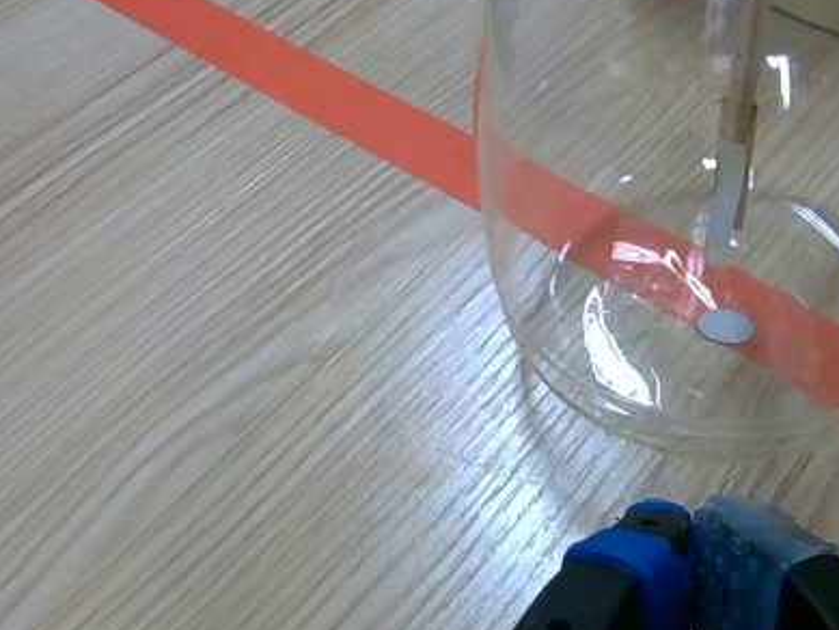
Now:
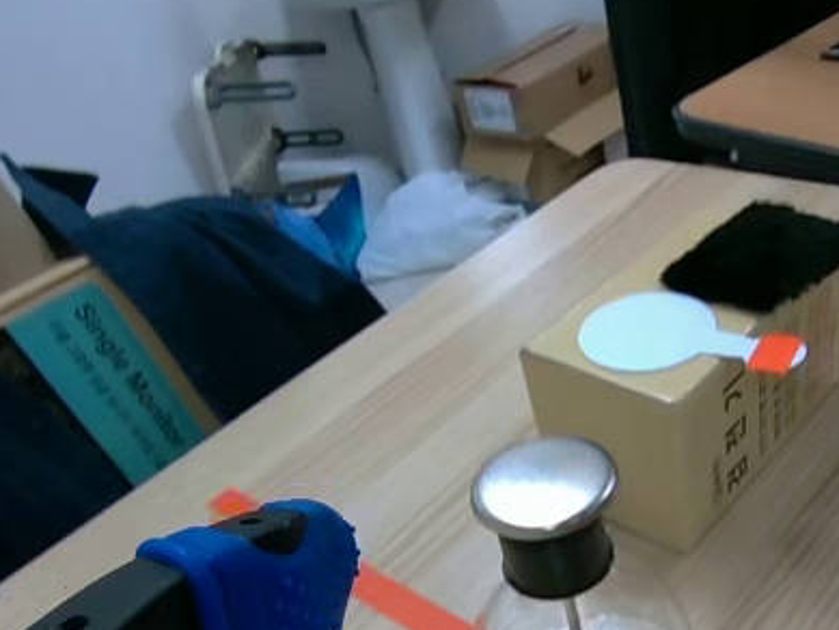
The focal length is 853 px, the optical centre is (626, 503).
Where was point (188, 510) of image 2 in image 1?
out of view
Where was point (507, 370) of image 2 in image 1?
out of view
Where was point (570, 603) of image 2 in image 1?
out of view
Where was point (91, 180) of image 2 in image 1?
out of view
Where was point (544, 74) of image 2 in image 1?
out of view
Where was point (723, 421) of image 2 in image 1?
out of view
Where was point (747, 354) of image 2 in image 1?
out of view
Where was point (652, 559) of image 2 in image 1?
[786, 34]
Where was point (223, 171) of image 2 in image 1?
out of view
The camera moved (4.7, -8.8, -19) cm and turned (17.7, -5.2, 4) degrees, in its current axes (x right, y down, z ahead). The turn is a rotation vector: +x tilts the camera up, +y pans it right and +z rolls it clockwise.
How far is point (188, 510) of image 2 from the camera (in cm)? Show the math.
Same point in image 1: out of view, so can't triangulate
Depth by eye ≈ 53.4 cm
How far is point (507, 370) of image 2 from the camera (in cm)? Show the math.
Same point in image 1: out of view, so can't triangulate
Depth by eye ≈ 59.6 cm
